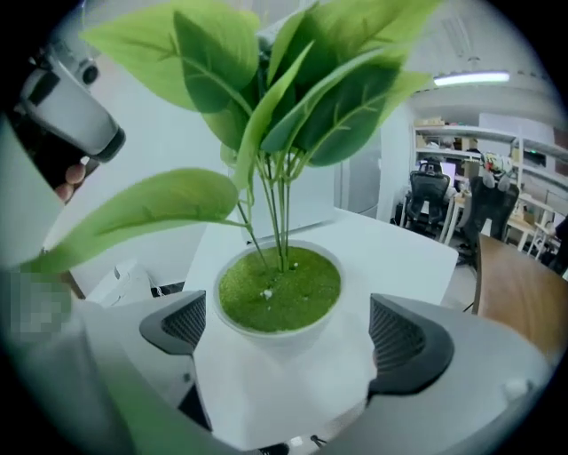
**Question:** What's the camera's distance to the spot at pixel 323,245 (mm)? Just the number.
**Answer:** 320

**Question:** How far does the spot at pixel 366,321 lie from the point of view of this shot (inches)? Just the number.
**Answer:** 5.3

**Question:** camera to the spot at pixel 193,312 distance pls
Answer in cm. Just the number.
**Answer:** 6.0

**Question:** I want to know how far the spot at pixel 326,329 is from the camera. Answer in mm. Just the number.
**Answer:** 137

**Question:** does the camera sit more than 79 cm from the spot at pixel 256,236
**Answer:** no

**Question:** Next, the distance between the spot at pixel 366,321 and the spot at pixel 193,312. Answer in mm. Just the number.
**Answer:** 189

